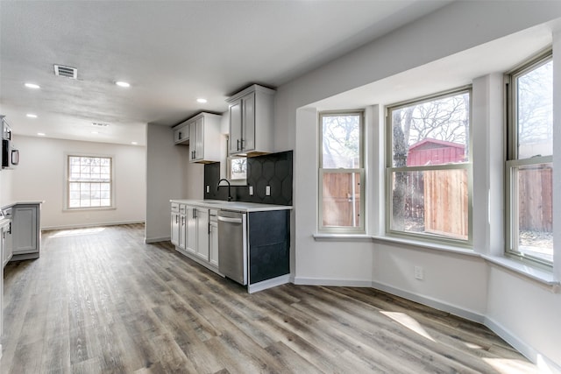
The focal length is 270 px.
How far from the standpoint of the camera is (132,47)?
8.32 ft

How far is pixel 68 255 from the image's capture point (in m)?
4.58

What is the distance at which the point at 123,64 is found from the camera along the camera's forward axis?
287 cm

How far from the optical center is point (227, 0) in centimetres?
190

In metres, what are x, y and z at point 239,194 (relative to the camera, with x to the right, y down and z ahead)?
(-0.66, 0.13, 4.41)

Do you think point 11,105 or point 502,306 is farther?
point 11,105

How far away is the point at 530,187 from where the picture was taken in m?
2.05

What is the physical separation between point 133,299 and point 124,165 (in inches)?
262

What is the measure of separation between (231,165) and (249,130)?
4.14 ft

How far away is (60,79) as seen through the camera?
3.27m

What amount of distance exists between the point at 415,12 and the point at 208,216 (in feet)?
10.3

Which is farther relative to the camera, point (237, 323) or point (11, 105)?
point (11, 105)

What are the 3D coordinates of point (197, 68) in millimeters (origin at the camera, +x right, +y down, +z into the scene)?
(-920, -1314, 3004)

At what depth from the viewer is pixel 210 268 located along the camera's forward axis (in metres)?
3.76

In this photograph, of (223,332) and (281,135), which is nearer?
(223,332)

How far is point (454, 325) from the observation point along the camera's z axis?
2.24 meters

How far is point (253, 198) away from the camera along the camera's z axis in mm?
4047

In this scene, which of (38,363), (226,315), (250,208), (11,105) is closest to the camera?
(38,363)

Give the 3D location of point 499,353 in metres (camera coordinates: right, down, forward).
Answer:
(1.52, 1.16, 1.88)

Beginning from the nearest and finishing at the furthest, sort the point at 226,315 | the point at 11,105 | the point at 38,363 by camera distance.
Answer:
the point at 38,363, the point at 226,315, the point at 11,105

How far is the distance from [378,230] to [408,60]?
1.75m

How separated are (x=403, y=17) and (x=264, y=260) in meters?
2.65

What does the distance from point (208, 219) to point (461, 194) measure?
298cm
